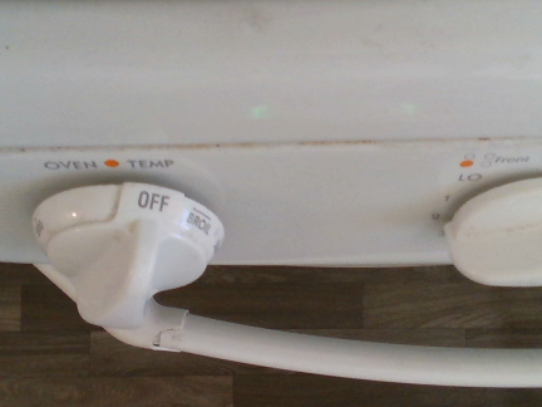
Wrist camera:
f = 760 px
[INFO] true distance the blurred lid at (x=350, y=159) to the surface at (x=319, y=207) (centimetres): Blurred lid not found
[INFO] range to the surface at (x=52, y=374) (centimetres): 109
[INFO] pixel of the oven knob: (x=126, y=244)
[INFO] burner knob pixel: (x=533, y=233)
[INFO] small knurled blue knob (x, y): No small knurled blue knob visible
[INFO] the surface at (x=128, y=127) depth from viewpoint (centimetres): 20
